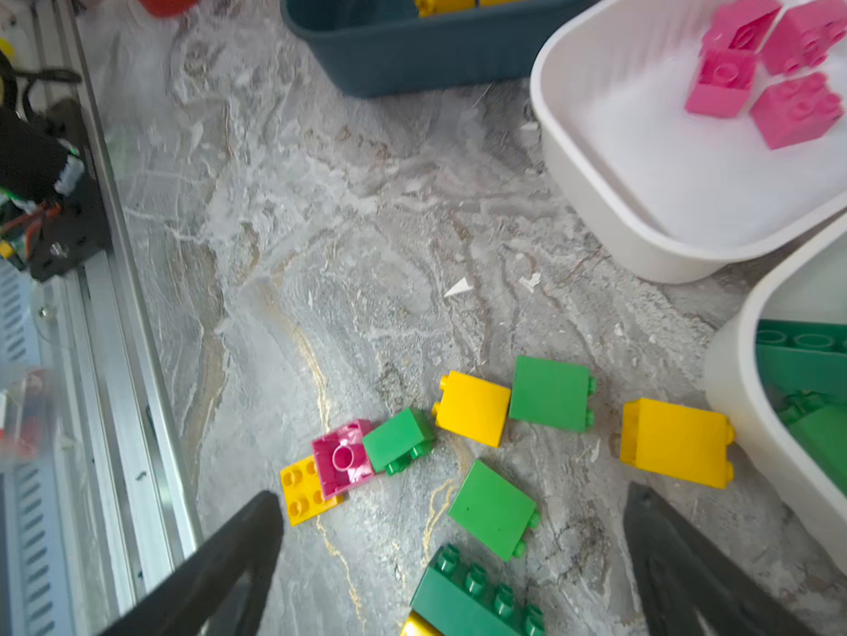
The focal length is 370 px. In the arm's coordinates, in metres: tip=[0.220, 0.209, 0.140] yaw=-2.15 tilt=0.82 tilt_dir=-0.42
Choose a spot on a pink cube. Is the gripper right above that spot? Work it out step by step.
Pink cube: at (812, 27)
Where the gripper would land: (479, 470)
Error right in the image ≈ 0.215 m
Error up in the image ≈ 0.235 m
Image right, in the arm's axes = (cos(yaw), sin(yaw)) = (cos(-2.15), sin(-2.15)) = (-0.547, -0.837)
Image up, in the arm's axes = (-sin(yaw), cos(yaw)) = (0.837, -0.547)
Move = error right * image right + error up * image up = 0.215 * (-0.547, -0.837) + 0.235 * (0.837, -0.547) = (0.079, -0.308) m
Target = tip + move = (0.220, 0.209) + (0.079, -0.308) = (0.299, -0.099) m
Distance to move = sqrt(0.079^2 + (-0.308)^2) = 0.318 m
Lined up (within 0.02 m)? 0.318 >= 0.02, so no
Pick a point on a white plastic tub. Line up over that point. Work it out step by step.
White plastic tub: at (676, 183)
Where the gripper would land: (479, 470)
Error right in the image ≈ 0.138 m
Error up in the image ≈ 0.164 m
Image right, in the arm's axes = (cos(yaw), sin(yaw)) = (cos(-2.15), sin(-2.15)) = (-0.547, -0.837)
Image up, in the arm's axes = (-sin(yaw), cos(yaw)) = (0.837, -0.547)
Move = error right * image right + error up * image up = 0.138 * (-0.547, -0.837) + 0.164 * (0.837, -0.547) = (0.062, -0.205) m
Target = tip + move = (0.220, 0.209) + (0.062, -0.205) = (0.282, 0.004) m
Distance to move = sqrt(0.062^2 + (-0.205)^2) = 0.214 m
Lined up before moving (within 0.02 m)? 0.214 >= 0.02, so no
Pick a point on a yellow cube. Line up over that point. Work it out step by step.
Yellow cube: at (676, 440)
Where the gripper would land: (479, 470)
Error right in the image ≈ 0.097 m
Error up in the image ≈ 0.014 m
Image right, in the arm's axes = (cos(yaw), sin(yaw)) = (cos(-2.15), sin(-2.15)) = (-0.547, -0.837)
Image up, in the arm's axes = (-sin(yaw), cos(yaw)) = (0.837, -0.547)
Move = error right * image right + error up * image up = 0.097 * (-0.547, -0.837) + 0.014 * (0.837, -0.547) = (-0.041, -0.089) m
Target = tip + move = (0.220, 0.209) + (-0.041, -0.089) = (0.179, 0.120) m
Distance to move = sqrt((-0.041)^2 + (-0.089)^2) = 0.098 m
Lined up before moving (within 0.02 m)? 0.098 >= 0.02, so no
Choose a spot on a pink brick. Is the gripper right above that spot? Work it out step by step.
Pink brick: at (720, 94)
Where the gripper would land: (479, 470)
Error right in the image ≈ 0.164 m
Error up in the image ≈ 0.209 m
Image right, in the arm's axes = (cos(yaw), sin(yaw)) = (cos(-2.15), sin(-2.15)) = (-0.547, -0.837)
Image up, in the arm's axes = (-sin(yaw), cos(yaw)) = (0.837, -0.547)
Move = error right * image right + error up * image up = 0.164 * (-0.547, -0.837) + 0.209 * (0.837, -0.547) = (0.085, -0.252) m
Target = tip + move = (0.220, 0.209) + (0.085, -0.252) = (0.305, -0.043) m
Distance to move = sqrt(0.085^2 + (-0.252)^2) = 0.266 m
Lined up (within 0.02 m)? 0.266 >= 0.02, so no
